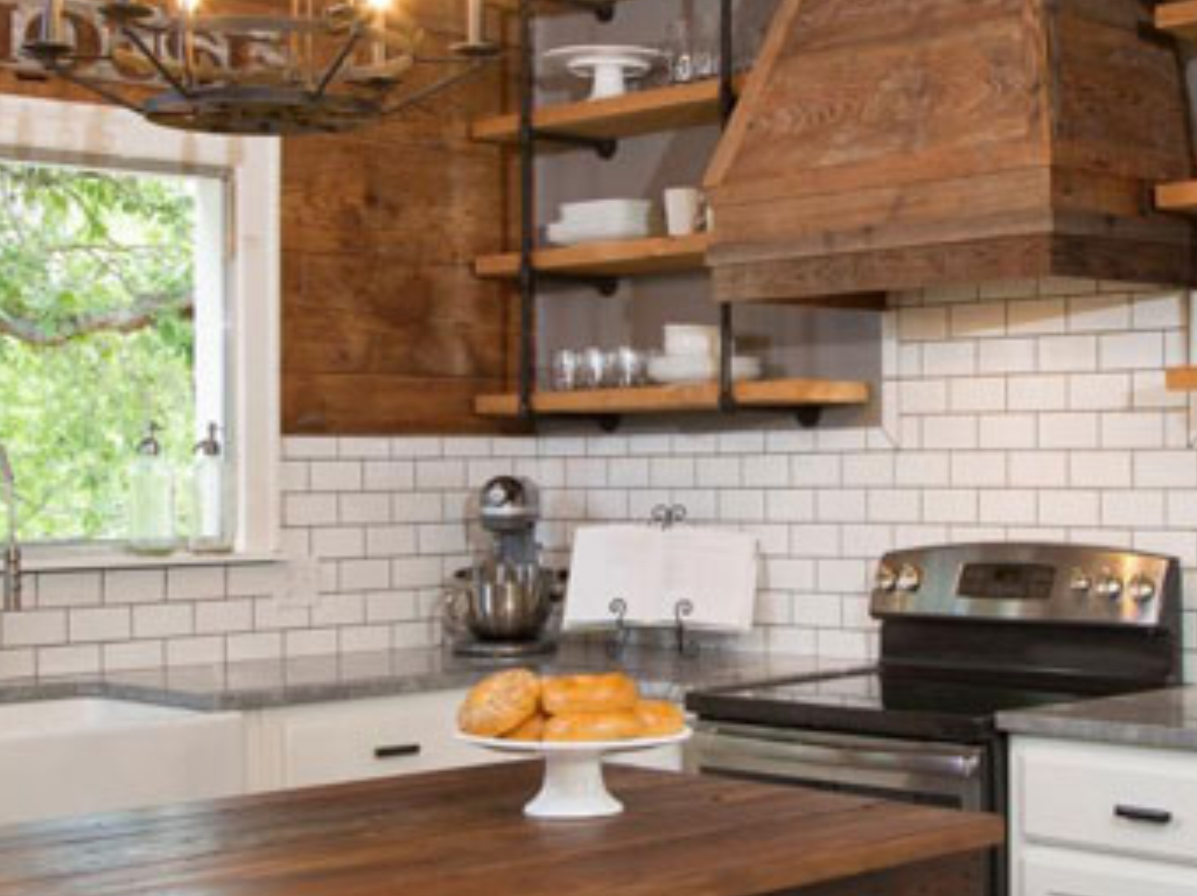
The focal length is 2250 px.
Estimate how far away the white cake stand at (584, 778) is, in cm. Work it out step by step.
Edges: (459, 735), (690, 732)
Real size ≈ 29.5 cm
Size in pixels = √((690 - 459)² + (735 - 732)²) = 231 px
Distance = focal length × real size / size in pixels = 2250 × 29.5 / 231 = 287.3 cm
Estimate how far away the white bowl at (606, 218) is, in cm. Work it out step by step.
Edges: (550, 224), (653, 214)
Real size ≈ 24.9 cm
Size in pixels = √((653 - 550)² + (224 - 214)²) = 103 px
Distance = focal length × real size / size in pixels = 2250 × 24.9 / 103 = 543.9 cm
